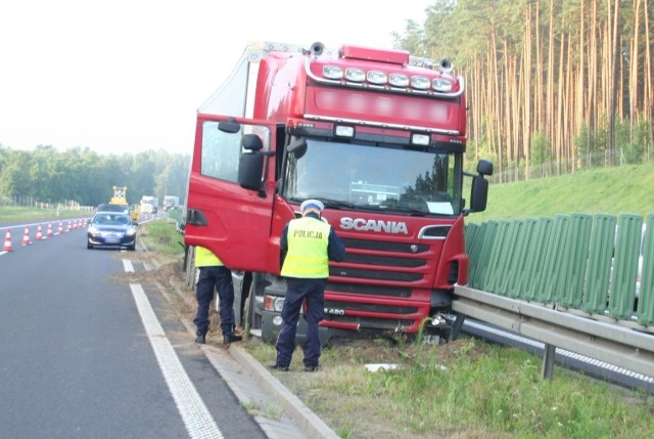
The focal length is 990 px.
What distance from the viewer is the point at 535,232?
11359 millimetres

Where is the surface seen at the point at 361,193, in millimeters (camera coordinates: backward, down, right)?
(-11375, -293, 392)

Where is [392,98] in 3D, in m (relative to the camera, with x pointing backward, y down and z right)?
(-11.63, -1.41, 0.77)

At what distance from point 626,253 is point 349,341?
12.1 ft

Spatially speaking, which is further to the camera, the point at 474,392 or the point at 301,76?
the point at 301,76

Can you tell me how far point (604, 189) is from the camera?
164 feet

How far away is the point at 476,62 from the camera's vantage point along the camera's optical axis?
73125 mm

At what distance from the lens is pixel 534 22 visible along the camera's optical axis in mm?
62219

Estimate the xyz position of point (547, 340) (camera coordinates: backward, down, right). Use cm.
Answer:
(-912, 111, 202)

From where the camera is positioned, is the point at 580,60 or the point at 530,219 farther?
the point at 580,60

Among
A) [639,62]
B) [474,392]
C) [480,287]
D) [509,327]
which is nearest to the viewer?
[474,392]

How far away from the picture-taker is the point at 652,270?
8.69 m

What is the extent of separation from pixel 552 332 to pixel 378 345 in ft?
9.45

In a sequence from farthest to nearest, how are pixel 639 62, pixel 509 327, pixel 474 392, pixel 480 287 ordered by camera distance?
1. pixel 639 62
2. pixel 480 287
3. pixel 509 327
4. pixel 474 392

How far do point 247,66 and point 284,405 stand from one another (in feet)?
20.5

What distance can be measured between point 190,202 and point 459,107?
3384 millimetres

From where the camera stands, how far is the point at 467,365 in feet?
31.8

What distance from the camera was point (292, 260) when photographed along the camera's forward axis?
404 inches

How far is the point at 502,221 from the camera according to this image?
12.3 metres

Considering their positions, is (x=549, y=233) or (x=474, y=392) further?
(x=549, y=233)

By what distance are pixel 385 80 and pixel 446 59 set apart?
136cm

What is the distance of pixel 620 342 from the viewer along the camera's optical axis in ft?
26.0

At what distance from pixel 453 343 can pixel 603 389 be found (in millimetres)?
2849
